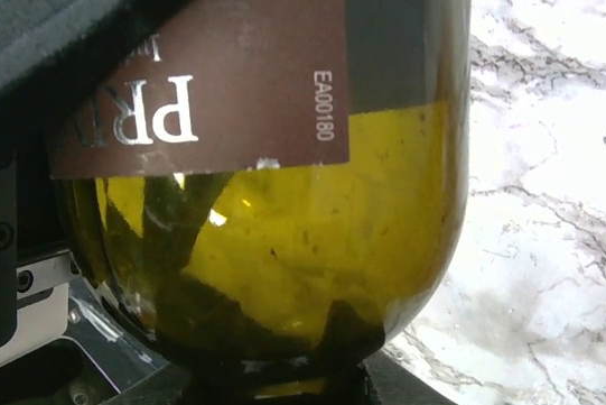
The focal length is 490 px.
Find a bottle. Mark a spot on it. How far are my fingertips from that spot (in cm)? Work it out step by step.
Where the fingertips would meet: at (291, 325), depth: about 14.9 cm
Bottle: at (258, 159), depth: about 6.7 cm
Forward = object depth - fingertip depth = 6.7 - 14.9 = -8.2 cm
Right of the fingertips: about -0.2 cm
Down from the fingertips: about -3.3 cm
Straight-line distance = sqrt(forward^2 + right^2 + down^2) = sqrt((-8.2)^2 + (-0.2)^2 + (-3.3)^2) = 8.8 cm
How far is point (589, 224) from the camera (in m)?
0.29
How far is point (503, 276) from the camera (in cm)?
30.6
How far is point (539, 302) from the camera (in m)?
0.30
